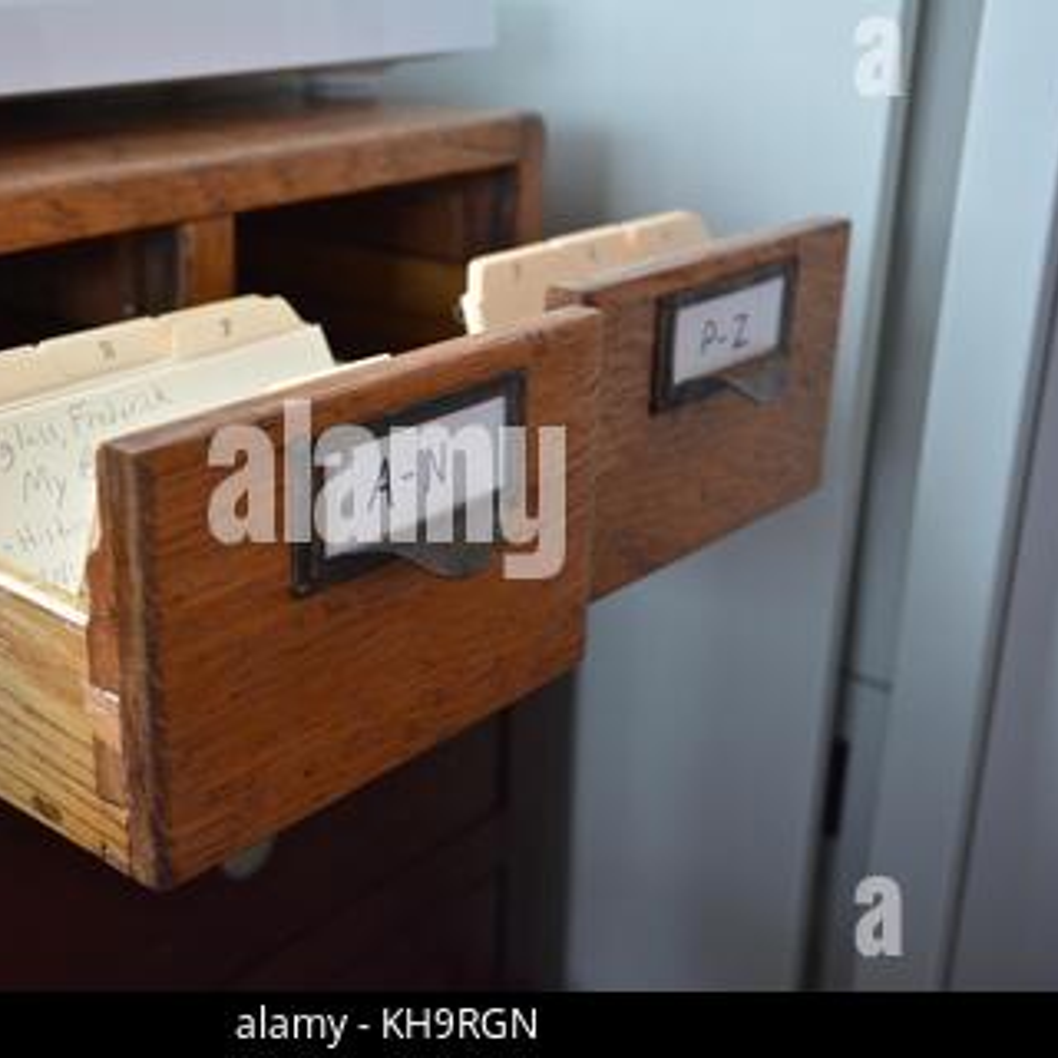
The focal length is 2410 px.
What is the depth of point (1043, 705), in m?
1.054
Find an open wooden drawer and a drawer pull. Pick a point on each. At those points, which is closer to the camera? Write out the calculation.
Open wooden drawer: pixel (186, 626), depth ≈ 64.8 cm
Drawer pull: pixel (444, 557), depth ≈ 71.4 cm
Depths: 64.8 < 71.4
Answer: open wooden drawer
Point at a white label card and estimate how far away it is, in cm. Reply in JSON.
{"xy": [418, 484], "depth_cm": 71.2}
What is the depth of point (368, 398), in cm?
68.1
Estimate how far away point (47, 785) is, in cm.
69.3
